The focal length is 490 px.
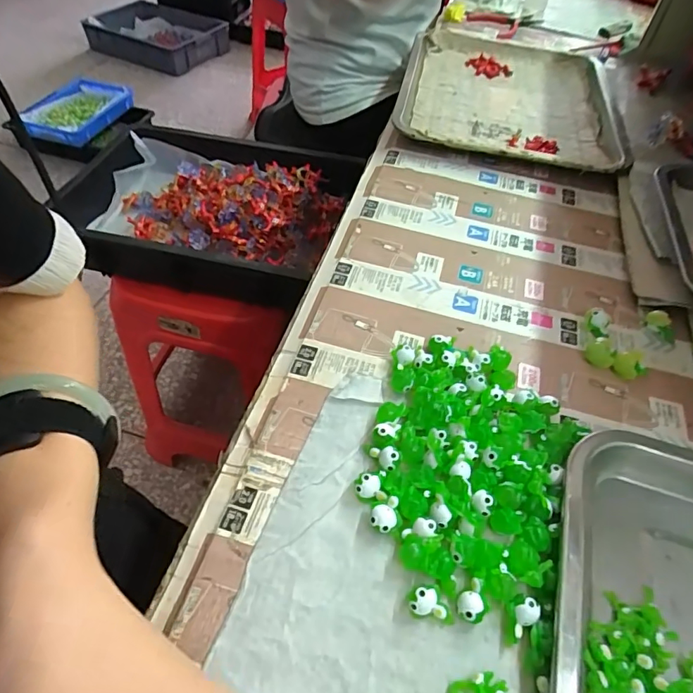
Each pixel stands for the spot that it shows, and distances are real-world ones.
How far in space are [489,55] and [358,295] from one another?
502 millimetres

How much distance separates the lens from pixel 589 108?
0.606 meters

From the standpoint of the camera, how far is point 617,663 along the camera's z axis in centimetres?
23.9

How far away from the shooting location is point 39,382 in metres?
0.219

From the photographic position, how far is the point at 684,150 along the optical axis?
21.19 inches

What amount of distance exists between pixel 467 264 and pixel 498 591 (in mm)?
267

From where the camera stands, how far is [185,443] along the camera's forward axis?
0.981 meters

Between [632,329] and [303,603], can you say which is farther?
[632,329]

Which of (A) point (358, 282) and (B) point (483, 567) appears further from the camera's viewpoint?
(A) point (358, 282)

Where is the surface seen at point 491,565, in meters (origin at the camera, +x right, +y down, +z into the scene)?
(0.077, 0.117, 0.259)

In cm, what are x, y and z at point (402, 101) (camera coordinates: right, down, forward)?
(6.6, -28.8, 57.0)

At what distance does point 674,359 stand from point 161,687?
399 mm

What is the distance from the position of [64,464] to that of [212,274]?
529 millimetres

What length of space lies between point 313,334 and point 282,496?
12.8 centimetres

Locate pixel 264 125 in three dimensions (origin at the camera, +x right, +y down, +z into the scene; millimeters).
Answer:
(-191, -515, 1129)

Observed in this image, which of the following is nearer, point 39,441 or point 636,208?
point 39,441

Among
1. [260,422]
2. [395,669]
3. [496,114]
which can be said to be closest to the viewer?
[395,669]

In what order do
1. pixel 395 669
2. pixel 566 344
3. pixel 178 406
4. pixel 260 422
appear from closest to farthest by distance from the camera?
pixel 395 669
pixel 260 422
pixel 566 344
pixel 178 406

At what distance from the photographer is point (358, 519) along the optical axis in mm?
284

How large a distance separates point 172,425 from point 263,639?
79.7 cm

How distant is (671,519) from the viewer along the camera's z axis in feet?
0.964

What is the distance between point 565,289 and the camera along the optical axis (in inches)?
16.43

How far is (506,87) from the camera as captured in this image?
2.127 ft
